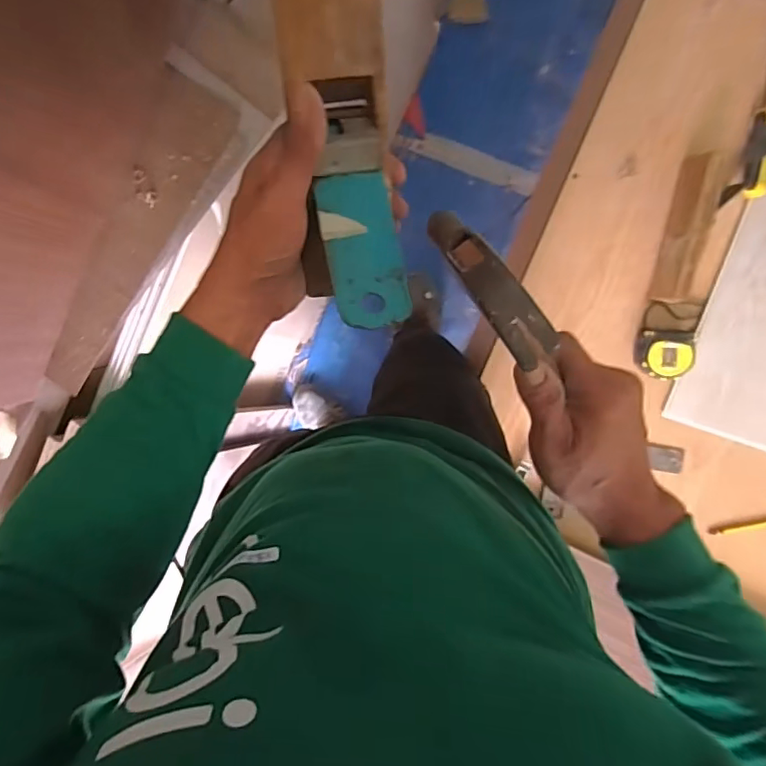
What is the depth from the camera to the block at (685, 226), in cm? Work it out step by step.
Opposite edges: (708, 152), (668, 302)
Actual size across the view ≈ 20.6 cm
Size in the image = √((708 − 668)² + (302 − 152)²) = 155 px
Focal length ≈ 550 px
Depth = focal length × actual size / size in the image = 550 × 20.6 / 155 = 73.1 cm
